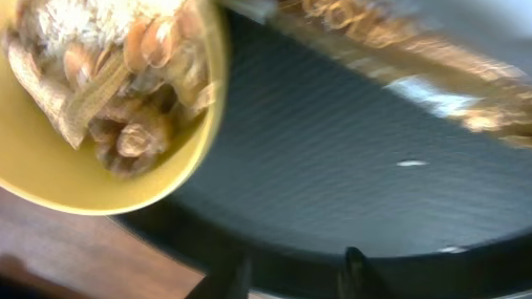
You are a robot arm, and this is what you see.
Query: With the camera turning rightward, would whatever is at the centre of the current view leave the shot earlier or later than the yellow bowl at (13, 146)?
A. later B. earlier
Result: A. later
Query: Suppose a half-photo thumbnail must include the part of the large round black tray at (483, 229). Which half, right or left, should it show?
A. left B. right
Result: B. right
